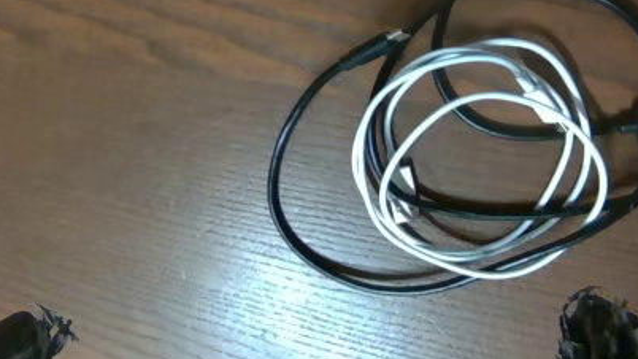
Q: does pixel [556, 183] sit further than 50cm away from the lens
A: no
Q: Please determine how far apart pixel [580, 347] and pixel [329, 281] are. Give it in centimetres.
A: about 18.2cm
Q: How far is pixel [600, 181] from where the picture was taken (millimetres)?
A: about 213mm
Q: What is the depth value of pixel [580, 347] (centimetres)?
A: about 8.9cm
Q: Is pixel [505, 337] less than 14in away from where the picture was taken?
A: yes
